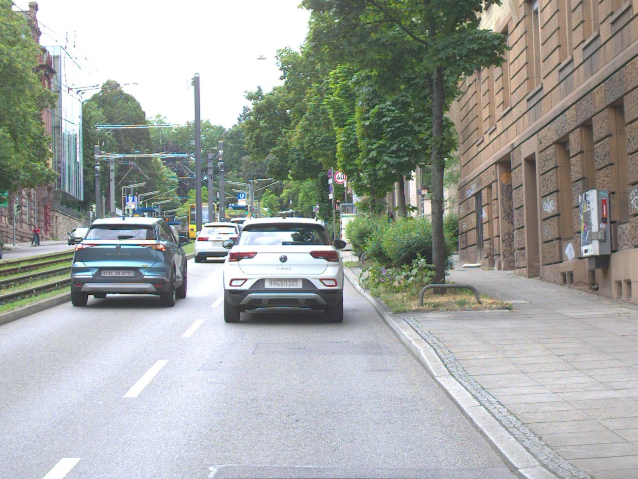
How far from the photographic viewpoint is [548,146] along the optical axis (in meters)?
27.6

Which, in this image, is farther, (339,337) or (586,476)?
(339,337)

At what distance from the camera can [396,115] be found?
26.8m

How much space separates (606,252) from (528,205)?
9133mm

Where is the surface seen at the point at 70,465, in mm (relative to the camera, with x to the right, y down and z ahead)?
(-1555, 1401, 8533)

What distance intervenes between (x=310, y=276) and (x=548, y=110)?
11050 millimetres

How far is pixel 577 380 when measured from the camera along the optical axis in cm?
1230

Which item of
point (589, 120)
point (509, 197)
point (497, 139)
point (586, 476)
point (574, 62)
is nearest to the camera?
point (586, 476)

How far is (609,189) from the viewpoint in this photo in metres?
22.5

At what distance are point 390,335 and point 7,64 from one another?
52.0 meters

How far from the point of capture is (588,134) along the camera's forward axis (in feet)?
78.0

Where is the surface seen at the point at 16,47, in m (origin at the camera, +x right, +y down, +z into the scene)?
(-14.23, -8.97, 64.12)

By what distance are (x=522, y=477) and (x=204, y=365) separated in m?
6.59

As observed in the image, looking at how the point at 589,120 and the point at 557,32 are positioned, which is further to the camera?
the point at 557,32

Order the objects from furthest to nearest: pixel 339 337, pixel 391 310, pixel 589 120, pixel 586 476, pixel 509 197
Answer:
pixel 509 197
pixel 589 120
pixel 391 310
pixel 339 337
pixel 586 476

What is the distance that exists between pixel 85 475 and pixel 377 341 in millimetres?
9294

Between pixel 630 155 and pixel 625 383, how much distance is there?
9.73m

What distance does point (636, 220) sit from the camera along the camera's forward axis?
830 inches

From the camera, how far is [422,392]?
482 inches

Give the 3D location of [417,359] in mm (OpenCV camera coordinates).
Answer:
(1088, 1316, 15055)

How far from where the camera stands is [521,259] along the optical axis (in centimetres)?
3303

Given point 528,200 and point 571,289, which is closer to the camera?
point 571,289

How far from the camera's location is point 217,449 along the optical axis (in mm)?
9154
